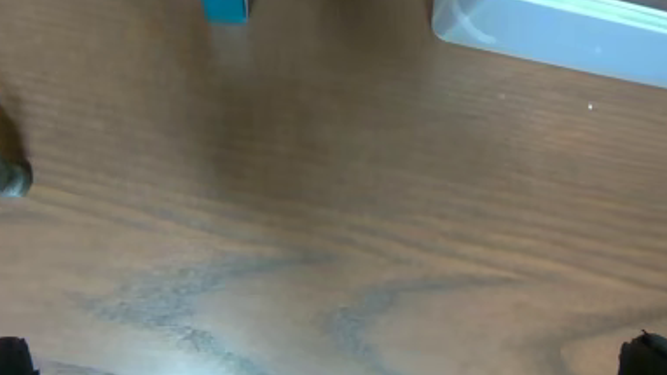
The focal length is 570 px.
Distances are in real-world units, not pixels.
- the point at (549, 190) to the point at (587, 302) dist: 2.5 inches
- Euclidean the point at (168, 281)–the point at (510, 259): 7.1 inches
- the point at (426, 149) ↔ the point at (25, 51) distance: 8.4 inches
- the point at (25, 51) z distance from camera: 11.2 inches
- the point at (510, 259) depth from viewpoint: 12.1 inches
